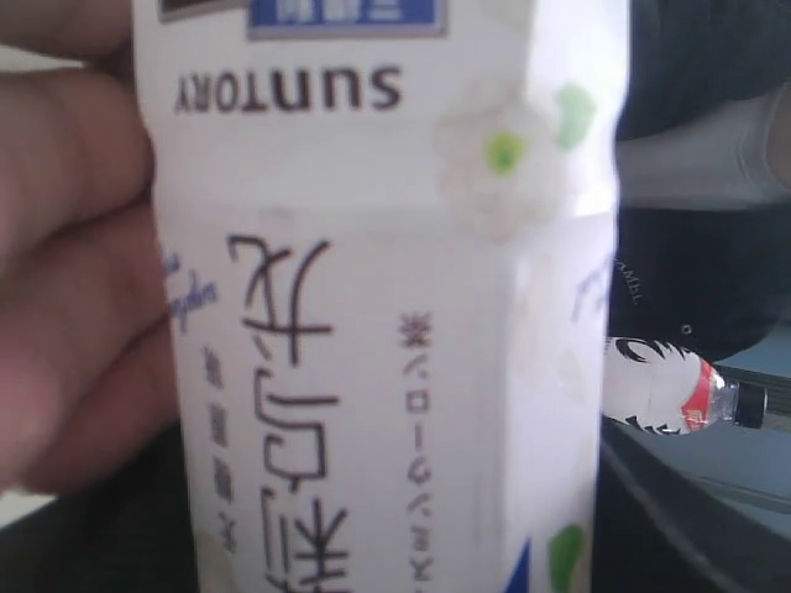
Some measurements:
The bottle located at (x=663, y=389) has a depth from the camera of 42.8 cm.
For alignment with the bottle located at (x=663, y=389), the direction of travel is right.
